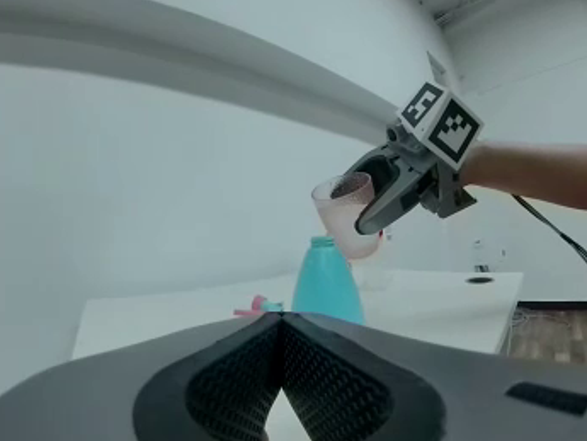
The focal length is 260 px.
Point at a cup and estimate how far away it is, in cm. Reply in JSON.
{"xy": [347, 211], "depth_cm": 30.0}
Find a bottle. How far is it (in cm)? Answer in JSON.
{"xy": [325, 281], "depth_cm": 23.6}
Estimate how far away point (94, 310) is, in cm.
40.3
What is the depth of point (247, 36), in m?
0.709
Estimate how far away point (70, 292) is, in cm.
47.5
